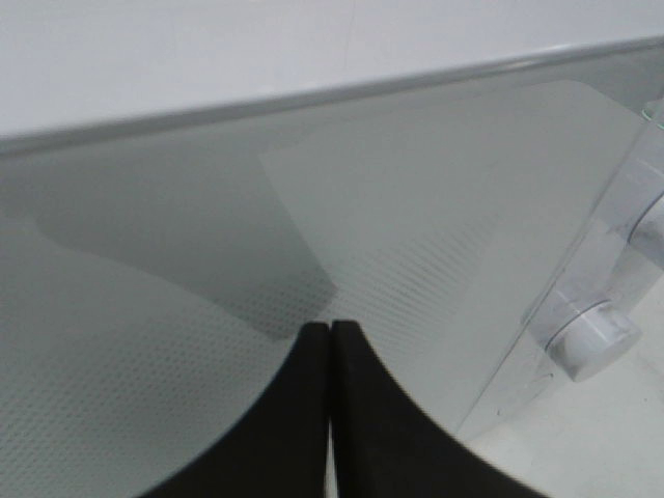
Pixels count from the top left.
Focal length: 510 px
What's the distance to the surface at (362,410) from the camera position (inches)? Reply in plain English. Seen from the camera, the surface at (362,410) lies at a depth of 3 in.
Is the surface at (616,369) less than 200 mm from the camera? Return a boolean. false
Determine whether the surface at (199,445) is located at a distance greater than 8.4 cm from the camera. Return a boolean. true
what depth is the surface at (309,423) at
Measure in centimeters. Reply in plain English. The estimated depth of the surface at (309,423) from the camera is 8 cm.
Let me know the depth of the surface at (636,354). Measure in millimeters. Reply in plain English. The distance from the camera to the surface at (636,354) is 375 mm.
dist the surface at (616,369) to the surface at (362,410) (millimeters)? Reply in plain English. The distance from the surface at (616,369) to the surface at (362,410) is 352 mm.
